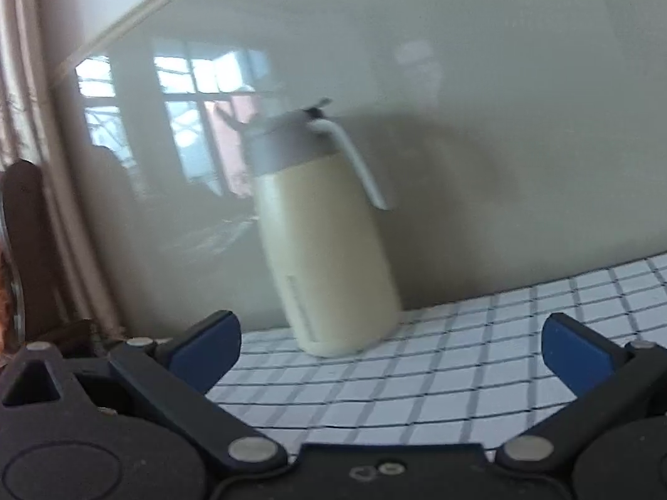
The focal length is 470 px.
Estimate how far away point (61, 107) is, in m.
0.763
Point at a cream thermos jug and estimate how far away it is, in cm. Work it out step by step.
Pixel: (315, 185)
Edge pixels: (300, 110), (352, 351)
Apparent size = √((352 - 300)² + (351 - 110)²) = 247 px
Real size ≈ 26.6 cm
Distance = focal length · real size / apparent size = 470 · 26.6 / 247 = 50.6 cm
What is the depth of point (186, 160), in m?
0.685
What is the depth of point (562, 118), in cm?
51.9
